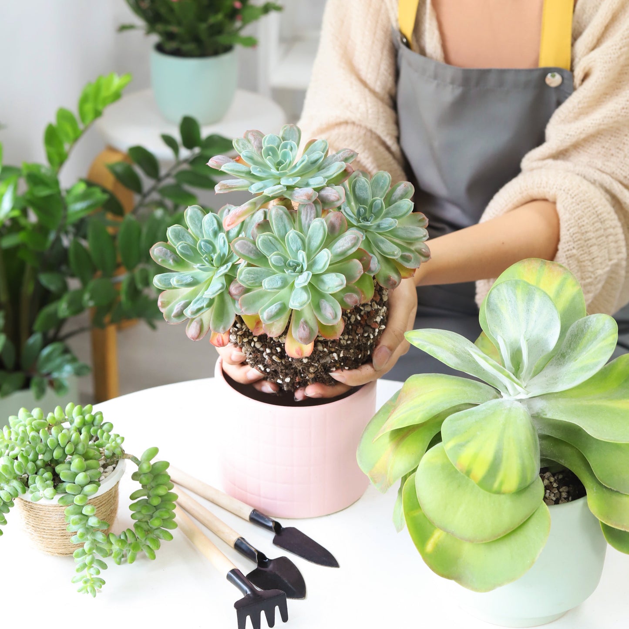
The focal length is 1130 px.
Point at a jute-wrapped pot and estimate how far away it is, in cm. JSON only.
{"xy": [54, 517], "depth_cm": 87.6}
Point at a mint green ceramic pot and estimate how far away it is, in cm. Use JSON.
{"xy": [193, 85], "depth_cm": 190.6}
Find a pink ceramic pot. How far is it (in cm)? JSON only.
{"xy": [294, 452], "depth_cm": 94.3}
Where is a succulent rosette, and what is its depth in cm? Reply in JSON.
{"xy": [301, 275], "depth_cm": 83.1}
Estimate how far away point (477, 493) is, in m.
0.78
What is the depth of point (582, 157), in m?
1.28
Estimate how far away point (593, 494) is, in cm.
79.9
